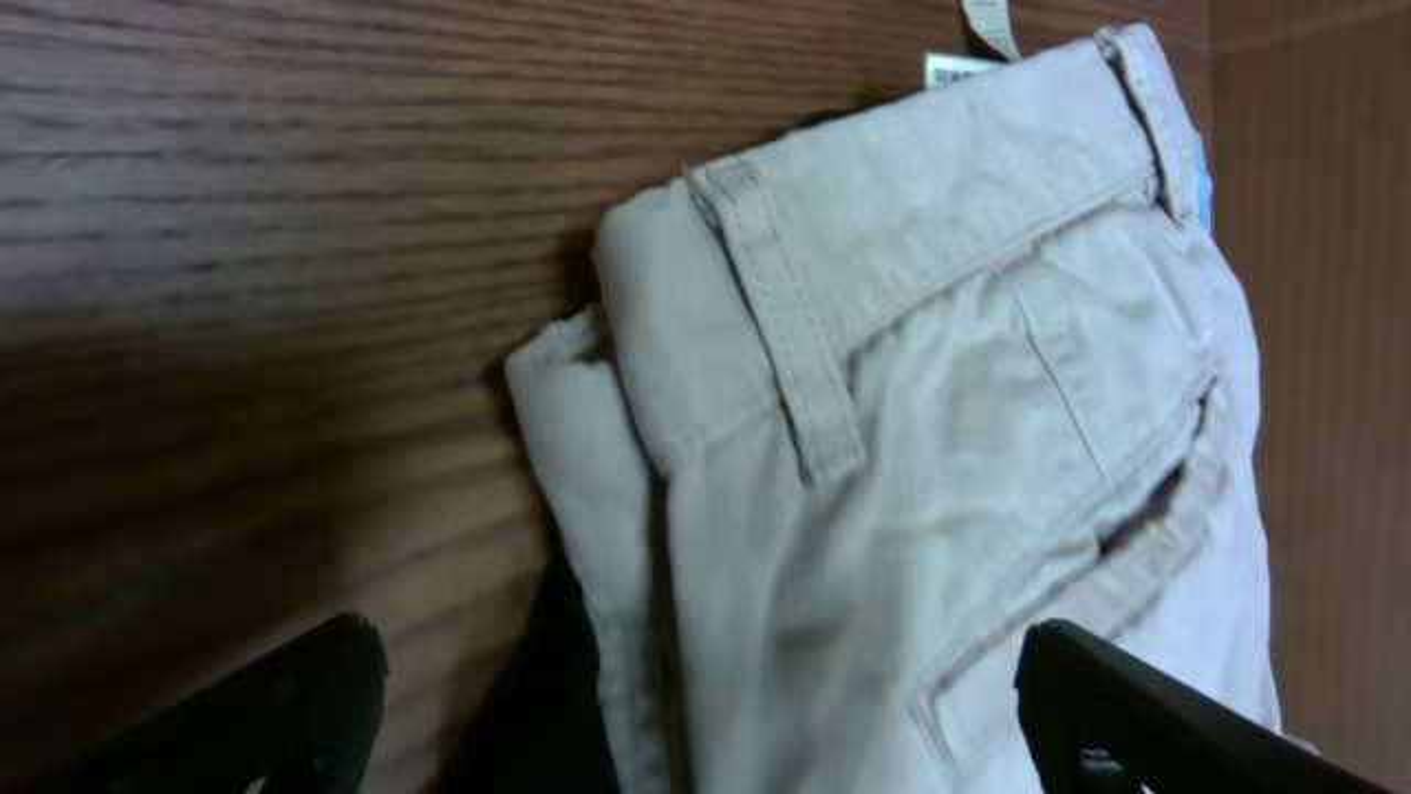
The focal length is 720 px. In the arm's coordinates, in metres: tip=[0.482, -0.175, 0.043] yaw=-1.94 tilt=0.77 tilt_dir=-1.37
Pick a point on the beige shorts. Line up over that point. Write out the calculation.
Beige shorts: pixel (949, 444)
Spot straight below the gripper: (566, 590)
Error right in the picture ≈ 0.070 m
Error up in the picture ≈ 0.023 m
Picture right, in the arm's axes = (cos(yaw), sin(yaw)) = (cos(-1.94), sin(-1.94)) = (-0.361, -0.933)
Picture up, in the arm's axes = (-sin(yaw), cos(yaw)) = (0.933, -0.361)
Move = error right · picture right + error up · picture up = 0.070 · (-0.361, -0.933) + 0.023 · (0.933, -0.361) = (-0.004, -0.074) m
Target = tip + move = (0.482, -0.175) + (-0.004, -0.074) = (0.478, -0.249) m
Distance to move = √((-0.004)² + (-0.074)²) = 0.074 m
Already lined up (within 0.02 m)? 0.074 ≥ 0.02, so no
